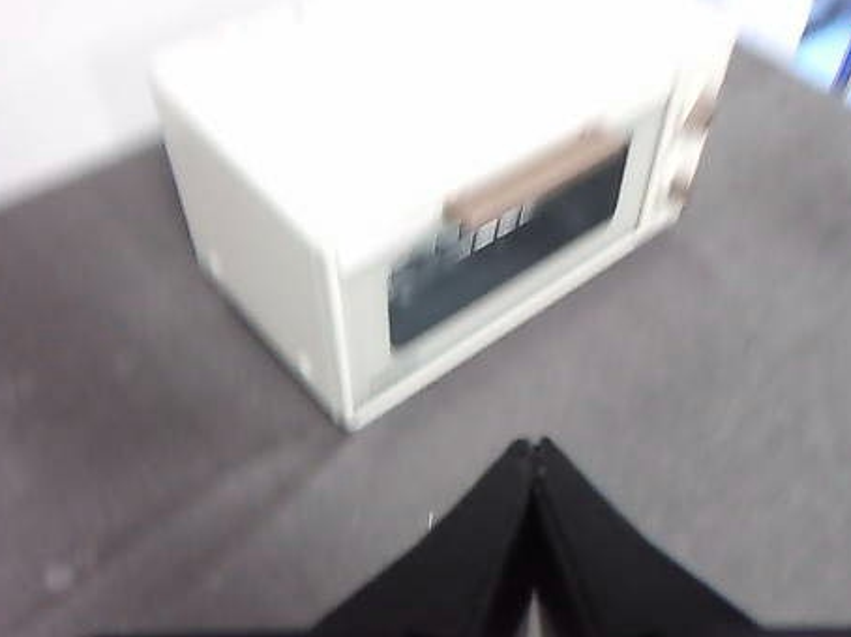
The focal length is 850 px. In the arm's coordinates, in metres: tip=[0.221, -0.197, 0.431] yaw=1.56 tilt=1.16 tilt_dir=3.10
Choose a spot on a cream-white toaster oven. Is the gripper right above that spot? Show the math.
Cream-white toaster oven: pixel (407, 163)
Spot straight below the gripper: below the image
Offset right in the image ≈ -0.061 m
Offset up in the image ≈ 0.354 m
Image right, in the arm's axes = (cos(yaw), sin(yaw)) = (cos(1.56), sin(1.56)) = (0.011, 1.000)
Image up, in the arm's axes = (-sin(yaw), cos(yaw)) = (-1.000, 0.011)
Move = offset right * image right + offset up * image up = -0.061 * (0.011, 1.000) + 0.354 * (-1.000, 0.011) = (-0.355, -0.057) m
Target = tip + move = (0.221, -0.197) + (-0.355, -0.057) = (-0.134, -0.254) m
Length of the move = sqrt((-0.355)^2 + (-0.057)^2) = 0.360 m
Lined up (within 0.02 m)? 0.360 >= 0.02, so no
